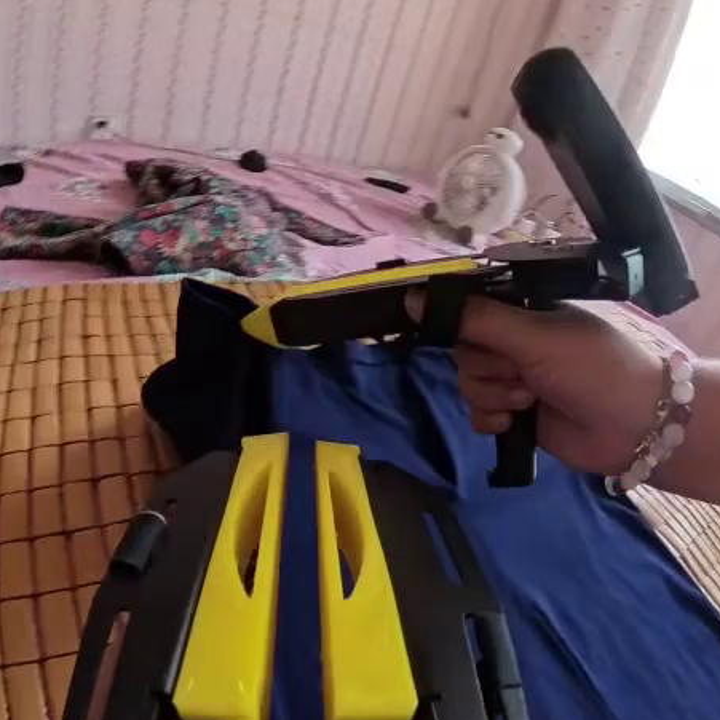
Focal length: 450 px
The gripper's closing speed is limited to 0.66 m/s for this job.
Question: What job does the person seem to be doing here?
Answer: They seem to be handling clothes on a bed with hand-held grippers, perhaps to fold or tidy them.

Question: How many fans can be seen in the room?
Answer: There is one fan in view.

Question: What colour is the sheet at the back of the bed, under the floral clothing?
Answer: The sheet is pink.

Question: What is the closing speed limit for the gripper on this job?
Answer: The gripper's closing speed is limited to 0.66 m/s.

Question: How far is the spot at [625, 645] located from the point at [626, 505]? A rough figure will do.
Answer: 18 centimetres

